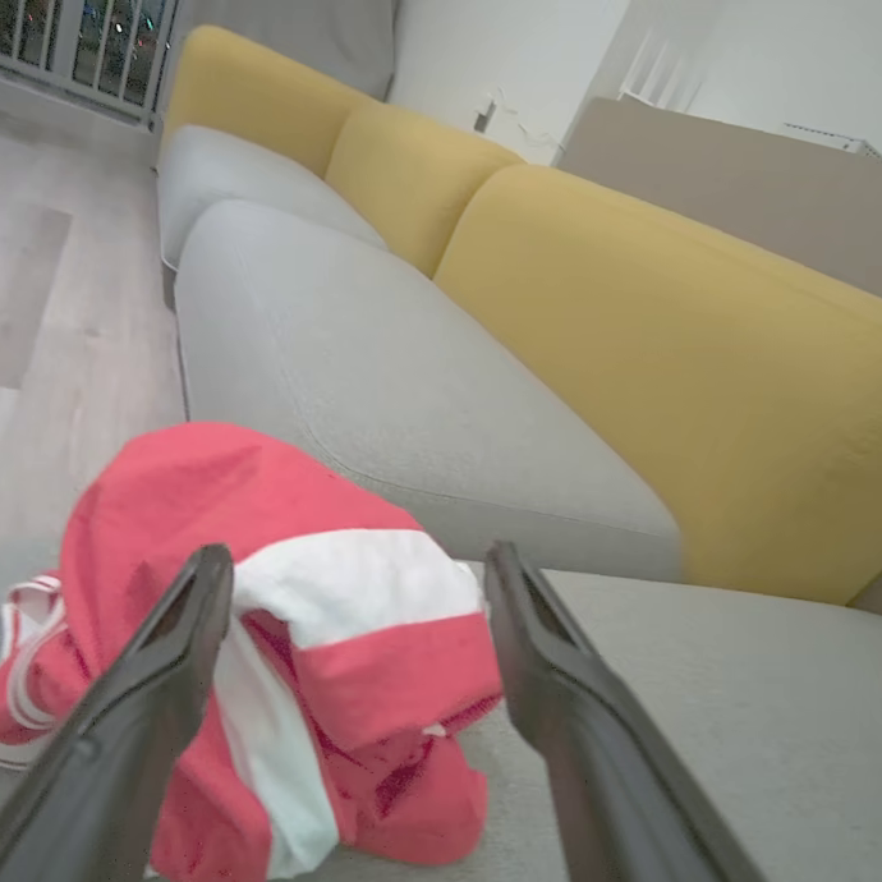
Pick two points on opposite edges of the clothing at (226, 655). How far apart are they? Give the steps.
Real size ≈ 20.3 cm
Endpoints: (62, 543), (482, 830)
Size in the image = √((482 - 62)² + (830 - 543)²) = 509 px
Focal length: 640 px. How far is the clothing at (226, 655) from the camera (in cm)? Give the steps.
Depth = focal length · real size / size in the image = 640 · 20.3 / 509 = 25.5 cm
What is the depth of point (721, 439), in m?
0.85
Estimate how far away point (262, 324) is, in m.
0.88
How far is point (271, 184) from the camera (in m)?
1.72
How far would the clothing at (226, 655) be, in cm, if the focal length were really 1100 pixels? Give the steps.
Depth = focal length · real size / size in the image = 1100 · 20.3 / 509 = 43.9 cm
